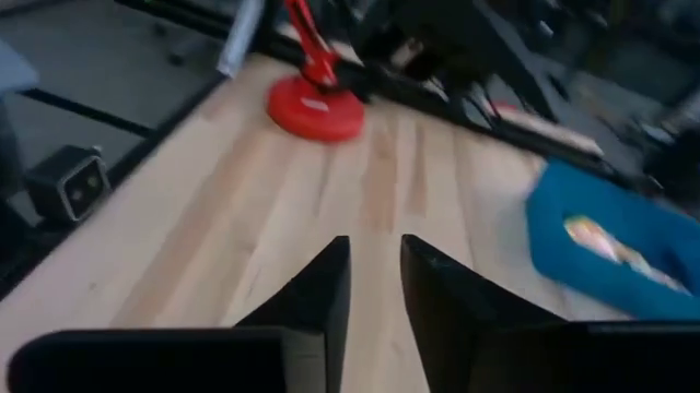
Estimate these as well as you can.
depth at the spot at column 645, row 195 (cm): 65.6
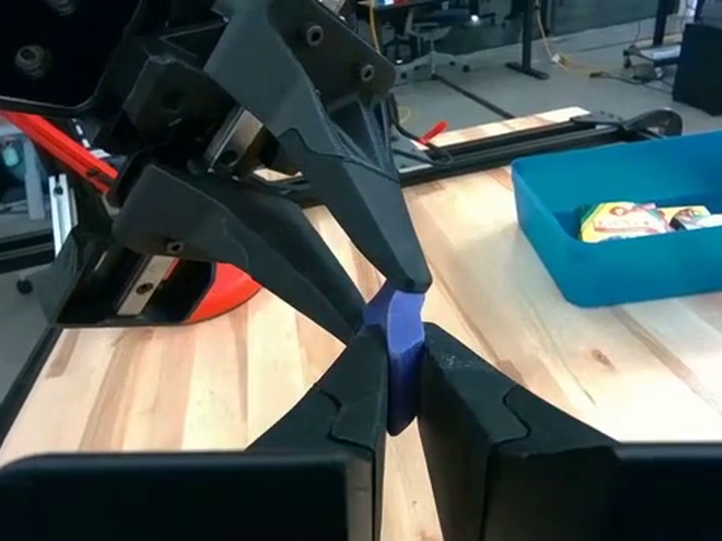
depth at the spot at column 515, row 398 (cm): 7.2
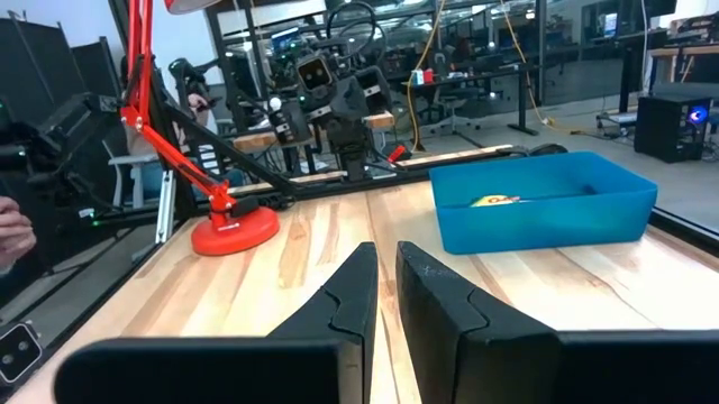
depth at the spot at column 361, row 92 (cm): 53.7
